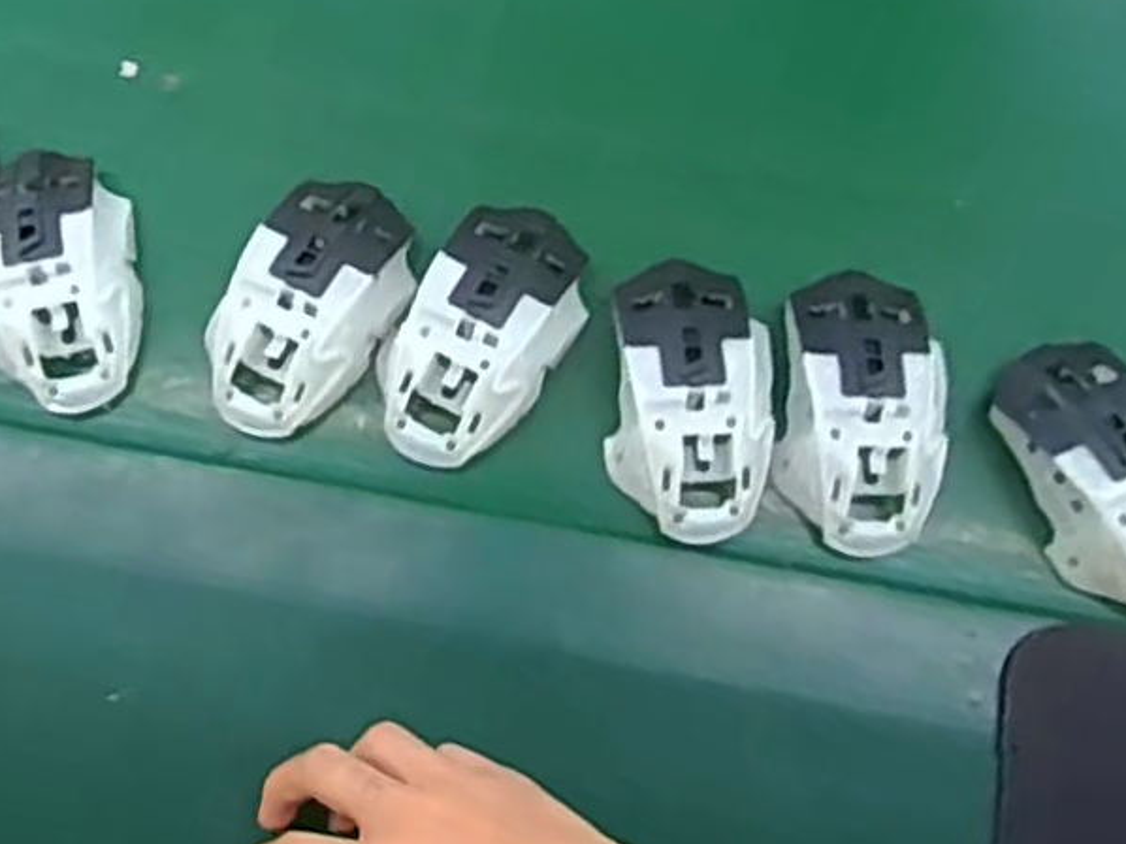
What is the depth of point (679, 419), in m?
0.491
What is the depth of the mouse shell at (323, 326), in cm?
52.2
